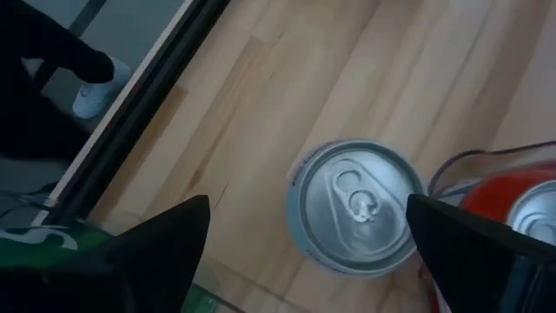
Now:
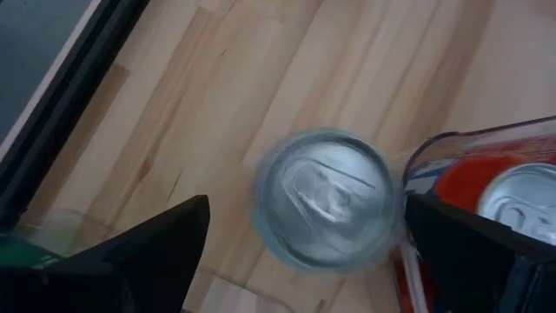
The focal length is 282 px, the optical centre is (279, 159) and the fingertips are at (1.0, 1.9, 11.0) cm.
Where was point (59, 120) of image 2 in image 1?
[127, 133]
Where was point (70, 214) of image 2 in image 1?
[128, 215]
